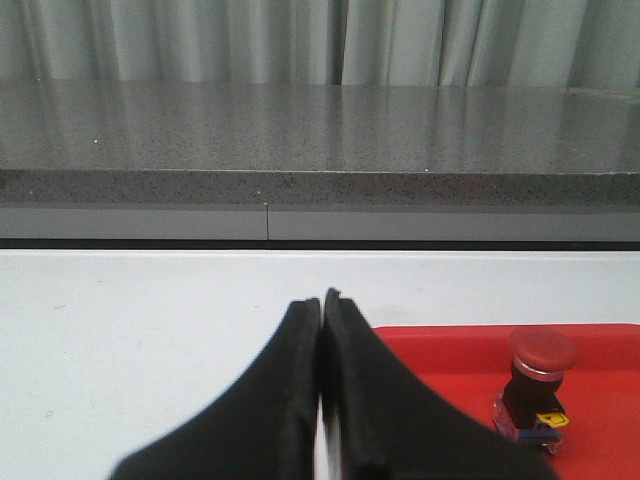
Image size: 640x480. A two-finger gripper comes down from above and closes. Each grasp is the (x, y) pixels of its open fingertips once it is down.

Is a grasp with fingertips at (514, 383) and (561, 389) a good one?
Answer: No

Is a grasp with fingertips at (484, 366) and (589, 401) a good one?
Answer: Yes

